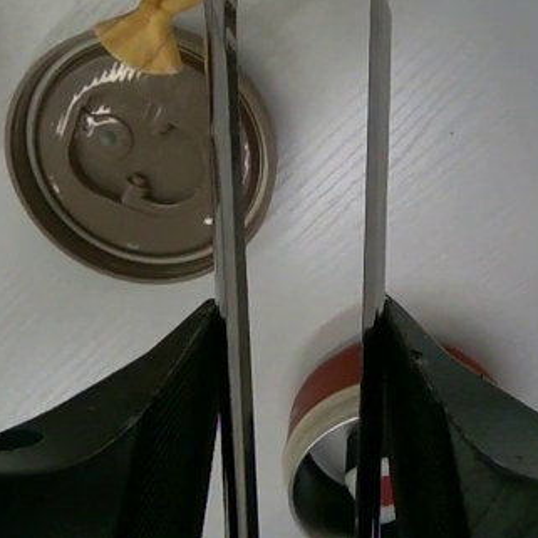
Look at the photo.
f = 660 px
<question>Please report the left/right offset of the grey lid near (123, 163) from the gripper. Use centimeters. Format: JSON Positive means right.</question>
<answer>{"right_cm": -8.1}</answer>
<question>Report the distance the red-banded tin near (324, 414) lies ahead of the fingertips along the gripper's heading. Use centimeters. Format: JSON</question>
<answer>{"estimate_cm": 4.1}</answer>
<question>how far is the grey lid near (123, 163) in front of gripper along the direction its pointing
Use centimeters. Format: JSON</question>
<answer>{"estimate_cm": 12.7}</answer>
